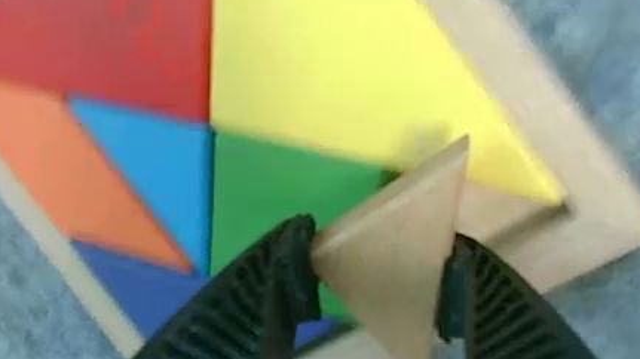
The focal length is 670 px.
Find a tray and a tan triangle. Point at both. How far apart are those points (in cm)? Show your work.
Tray: at (591, 212), depth ≈ 11.5 cm
Tan triangle: at (394, 230), depth ≈ 11.1 cm
Gap in the image plane ≈ 3.4 cm
Depth gap = 11.5 − 11.1 = 0.4 cm
Straight-line distance = √(gap in the image plane² + depth gap²) = √(3.4² + 0.4²) = 3.4 cm
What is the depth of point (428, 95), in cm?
11.7
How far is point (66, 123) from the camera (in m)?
0.143
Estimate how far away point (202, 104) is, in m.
0.131
